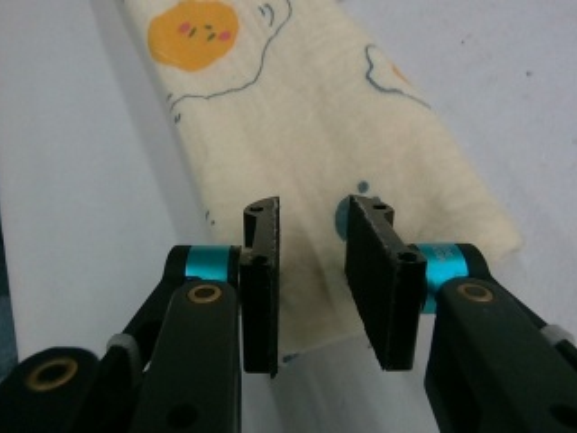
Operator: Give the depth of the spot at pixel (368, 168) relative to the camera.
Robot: 11.5 cm
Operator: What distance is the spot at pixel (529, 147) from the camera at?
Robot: 13.2 cm
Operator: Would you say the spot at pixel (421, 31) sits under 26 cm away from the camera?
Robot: yes
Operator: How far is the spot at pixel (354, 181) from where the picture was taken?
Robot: 11.5 cm
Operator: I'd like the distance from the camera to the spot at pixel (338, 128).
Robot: 13.0 cm
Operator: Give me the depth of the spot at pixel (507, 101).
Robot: 14.1 cm
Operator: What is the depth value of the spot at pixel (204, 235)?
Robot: 11.9 cm
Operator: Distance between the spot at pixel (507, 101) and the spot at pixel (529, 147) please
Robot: 2.0 cm
